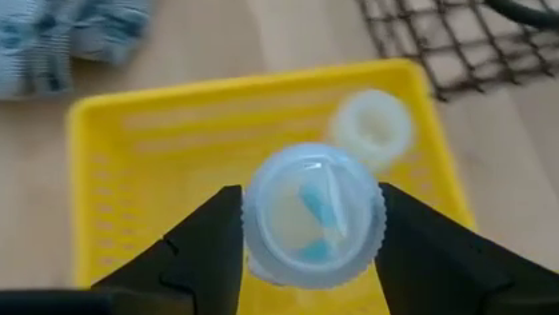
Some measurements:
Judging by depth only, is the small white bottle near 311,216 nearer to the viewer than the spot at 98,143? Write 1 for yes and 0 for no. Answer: 1
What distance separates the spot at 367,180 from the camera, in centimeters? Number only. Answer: 9.1
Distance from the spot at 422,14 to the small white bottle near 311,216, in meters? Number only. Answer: 0.227
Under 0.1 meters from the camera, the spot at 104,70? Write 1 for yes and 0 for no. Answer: 0
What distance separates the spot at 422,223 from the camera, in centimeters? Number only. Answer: 8.3
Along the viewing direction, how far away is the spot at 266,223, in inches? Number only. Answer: 3.5
